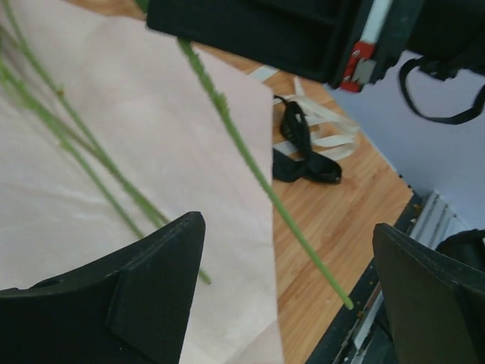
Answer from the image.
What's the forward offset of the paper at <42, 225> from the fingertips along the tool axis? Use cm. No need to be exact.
The paper at <42, 225> is 7 centimetres ahead.

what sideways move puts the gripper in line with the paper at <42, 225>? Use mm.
214 millimetres left.

